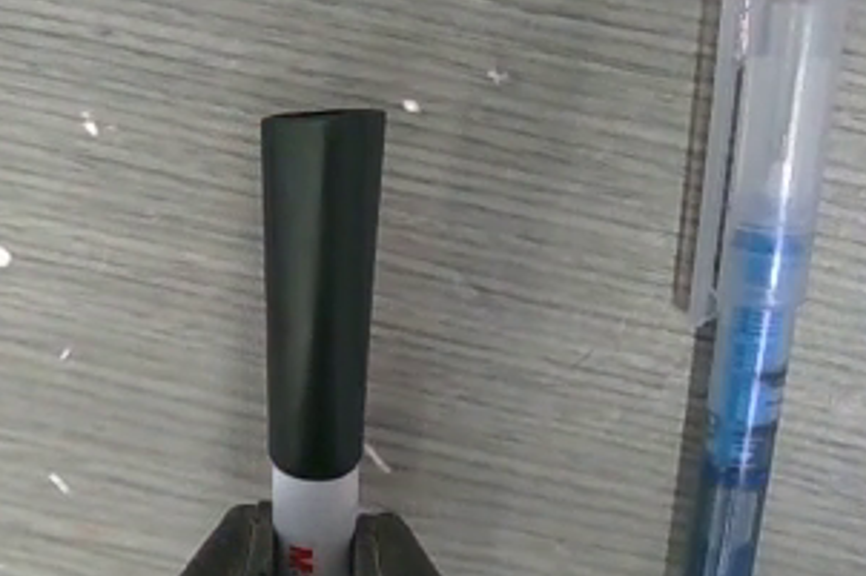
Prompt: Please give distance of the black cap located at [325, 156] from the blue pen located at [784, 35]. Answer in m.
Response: 0.067m

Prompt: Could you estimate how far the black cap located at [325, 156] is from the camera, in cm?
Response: Depth: 10.9cm.

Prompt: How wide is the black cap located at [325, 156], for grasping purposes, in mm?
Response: Looks like 11mm.

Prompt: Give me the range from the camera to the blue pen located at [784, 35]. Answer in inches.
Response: Around 5.5in.

